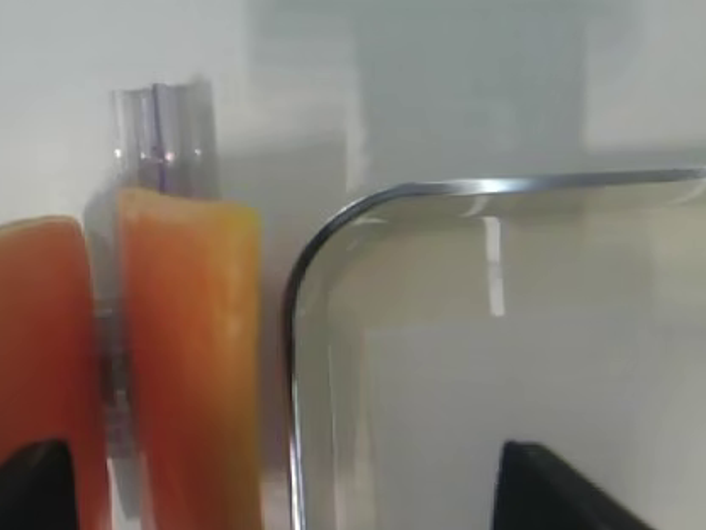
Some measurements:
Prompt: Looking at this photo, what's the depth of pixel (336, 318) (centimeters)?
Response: 19.8 centimeters

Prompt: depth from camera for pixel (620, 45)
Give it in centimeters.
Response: 19.1 centimeters

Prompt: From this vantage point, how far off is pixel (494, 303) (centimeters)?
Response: 20.1 centimeters

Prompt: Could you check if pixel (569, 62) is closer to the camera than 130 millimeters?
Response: nope

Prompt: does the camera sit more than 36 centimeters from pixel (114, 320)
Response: nope

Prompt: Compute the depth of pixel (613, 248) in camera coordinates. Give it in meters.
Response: 0.200 meters

